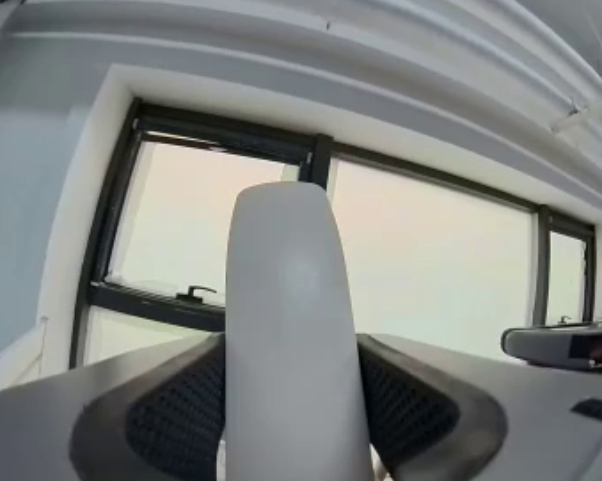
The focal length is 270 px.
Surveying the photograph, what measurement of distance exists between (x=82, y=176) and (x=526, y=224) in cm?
248.2

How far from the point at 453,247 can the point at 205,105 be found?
1476 millimetres

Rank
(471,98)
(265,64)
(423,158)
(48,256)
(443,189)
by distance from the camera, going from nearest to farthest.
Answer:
(48,256)
(265,64)
(471,98)
(423,158)
(443,189)

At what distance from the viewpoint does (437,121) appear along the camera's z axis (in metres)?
1.033

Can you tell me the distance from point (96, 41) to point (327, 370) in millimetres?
1375

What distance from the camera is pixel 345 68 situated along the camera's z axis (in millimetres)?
956

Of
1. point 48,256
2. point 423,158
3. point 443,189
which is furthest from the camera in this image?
point 443,189

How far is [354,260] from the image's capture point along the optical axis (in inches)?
50.19

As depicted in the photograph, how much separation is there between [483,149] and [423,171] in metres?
0.332

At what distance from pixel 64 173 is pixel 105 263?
44.1cm

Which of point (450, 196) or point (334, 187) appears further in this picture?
point (450, 196)

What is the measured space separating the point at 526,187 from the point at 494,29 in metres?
1.024

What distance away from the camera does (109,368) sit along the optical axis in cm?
7.7

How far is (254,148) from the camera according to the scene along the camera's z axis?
114.2 centimetres

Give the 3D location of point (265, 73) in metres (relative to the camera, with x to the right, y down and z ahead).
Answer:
(-0.134, -0.632, 0.890)

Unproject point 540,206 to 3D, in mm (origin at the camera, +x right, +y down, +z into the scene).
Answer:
(1685, -184, 1521)

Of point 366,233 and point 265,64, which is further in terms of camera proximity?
point 366,233

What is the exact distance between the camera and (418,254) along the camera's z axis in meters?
1.347

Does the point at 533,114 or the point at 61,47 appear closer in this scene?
the point at 61,47

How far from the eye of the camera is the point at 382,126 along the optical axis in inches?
39.80

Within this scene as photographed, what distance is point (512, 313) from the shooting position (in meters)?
1.461

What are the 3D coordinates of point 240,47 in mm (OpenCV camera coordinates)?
(-238, -758, 873)

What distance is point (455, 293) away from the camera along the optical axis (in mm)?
1378
